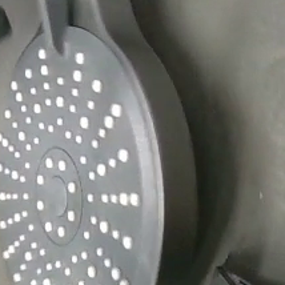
**Question:** How far does the camera sit from the disc at (75, 209) (metres)?
**Answer:** 0.170m

**Question:** Give me the range from the camera to the spot at (221, 141). In metres, please.
**Answer:** 0.152m

**Question:** How far does the spot at (51, 239) lie from the point of view of this shot (metres)?
**Answer:** 0.183m

**Question:** Report the depth value at the spot at (149, 175). In metres, please.
**Answer:** 0.141m

**Question:** Which is closest to the camera between the spot at (127, 19) and the spot at (256, 95)?
**Answer:** the spot at (256, 95)

**Question:** The spot at (193, 56) — depth (metres)?
**Answer:** 0.163m

**Question:** Tell me if the spot at (124, 254) is beyond 0.069m from the camera.
**Answer:** yes

**Question:** Give me the direct distance from the disc at (75, 209) to the spot at (124, 254). In metres, please.
**Answer:** 0.029m

